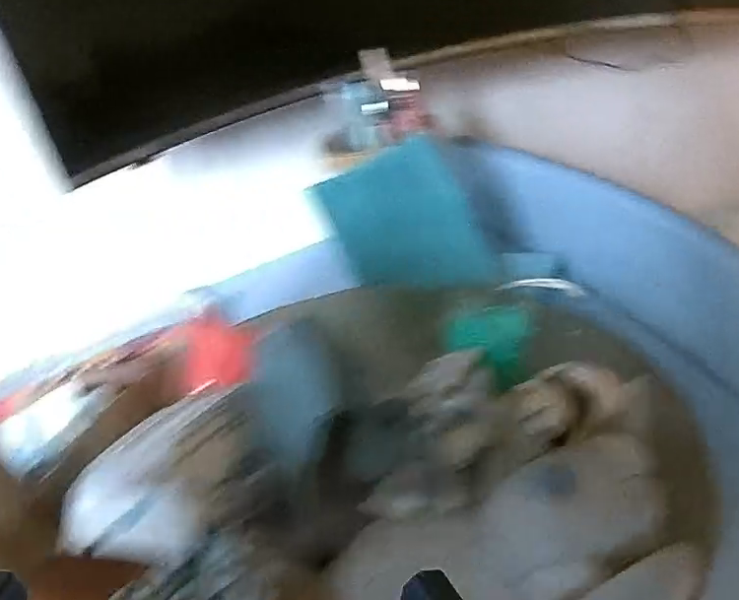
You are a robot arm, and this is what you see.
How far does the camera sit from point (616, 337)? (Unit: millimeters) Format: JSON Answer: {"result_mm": 264}
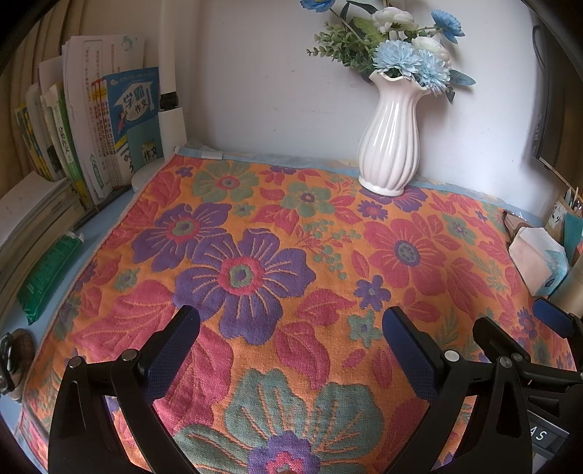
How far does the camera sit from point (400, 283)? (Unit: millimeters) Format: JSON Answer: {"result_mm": 176}
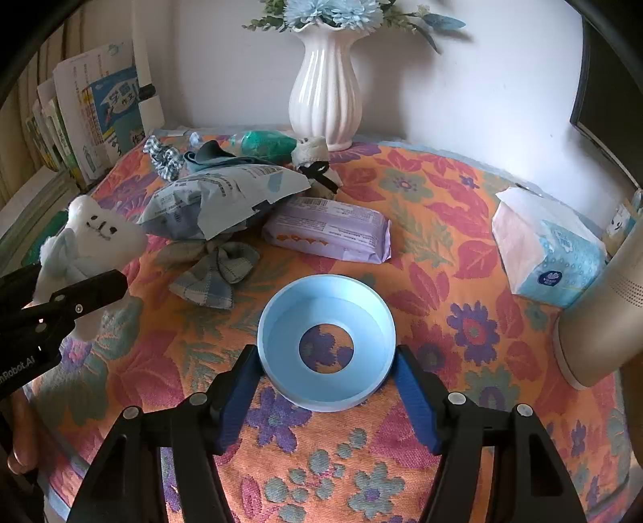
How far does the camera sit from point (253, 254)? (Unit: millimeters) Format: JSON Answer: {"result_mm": 150}
